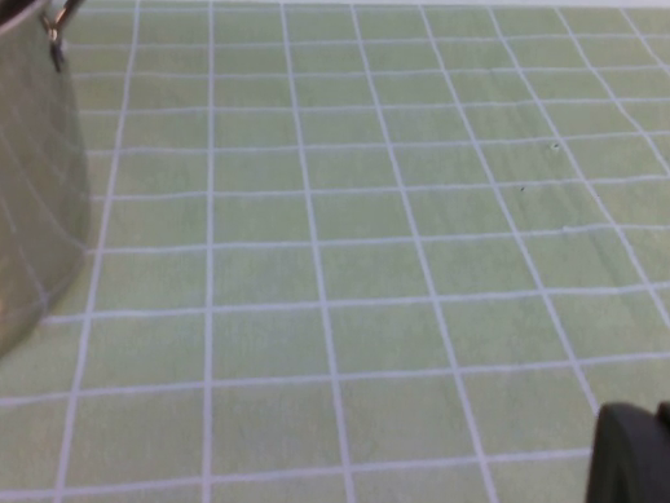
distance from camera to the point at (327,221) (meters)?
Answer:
approx. 0.391 m
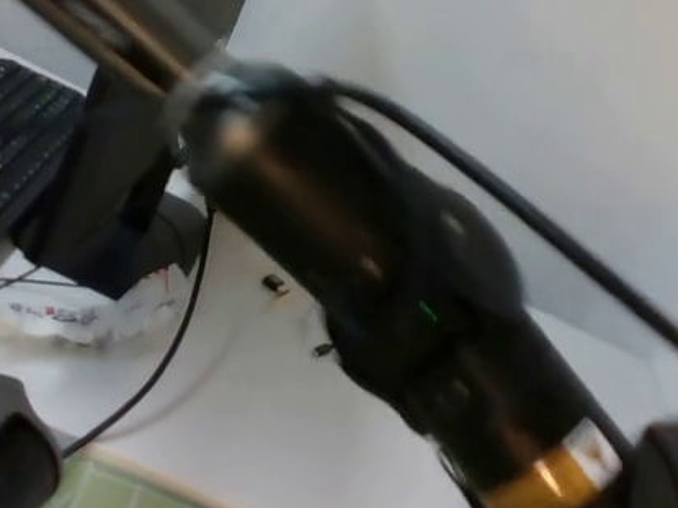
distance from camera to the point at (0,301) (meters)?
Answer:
approx. 0.824 m
